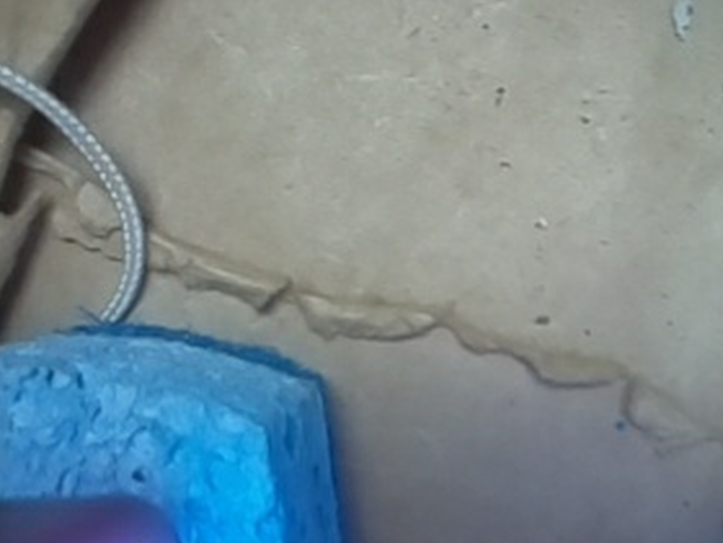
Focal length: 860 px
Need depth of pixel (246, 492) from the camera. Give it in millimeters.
63 mm
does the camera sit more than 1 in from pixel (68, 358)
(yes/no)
Yes
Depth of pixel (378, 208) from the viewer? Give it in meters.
0.082 m
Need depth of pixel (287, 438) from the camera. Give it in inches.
2.7 in
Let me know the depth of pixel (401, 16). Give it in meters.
0.083 m
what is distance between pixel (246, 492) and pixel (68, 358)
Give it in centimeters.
1.7 cm
